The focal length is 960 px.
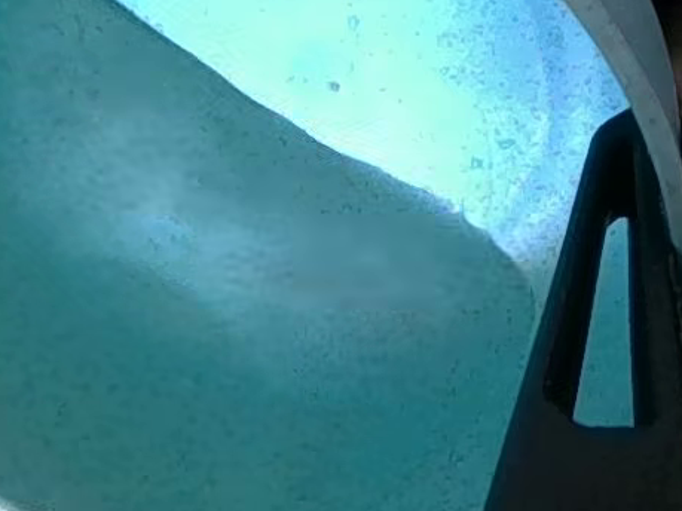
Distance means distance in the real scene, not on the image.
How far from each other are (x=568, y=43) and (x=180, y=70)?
0.065m

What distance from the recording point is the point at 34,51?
0.160 metres

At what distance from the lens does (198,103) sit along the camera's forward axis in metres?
0.169

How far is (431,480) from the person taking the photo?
0.505 feet

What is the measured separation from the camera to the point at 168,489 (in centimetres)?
15.9

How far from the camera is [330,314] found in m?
0.173

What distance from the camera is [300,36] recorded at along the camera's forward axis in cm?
15.9

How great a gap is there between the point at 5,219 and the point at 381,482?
0.229 ft

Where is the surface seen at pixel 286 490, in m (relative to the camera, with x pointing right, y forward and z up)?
(-0.007, 0.159, -0.036)

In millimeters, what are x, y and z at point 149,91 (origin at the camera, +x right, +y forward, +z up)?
(-30, 167, 27)

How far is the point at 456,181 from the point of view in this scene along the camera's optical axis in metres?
0.167

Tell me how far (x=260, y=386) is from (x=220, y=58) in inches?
2.16

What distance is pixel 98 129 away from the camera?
0.547ft

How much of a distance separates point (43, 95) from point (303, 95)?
1.53 inches

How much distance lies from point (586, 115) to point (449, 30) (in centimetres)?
2.5

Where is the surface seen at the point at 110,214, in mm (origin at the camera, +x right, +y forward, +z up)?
(-36, 170, 7)

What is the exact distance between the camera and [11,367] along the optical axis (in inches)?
6.25

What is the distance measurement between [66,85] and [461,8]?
0.063m
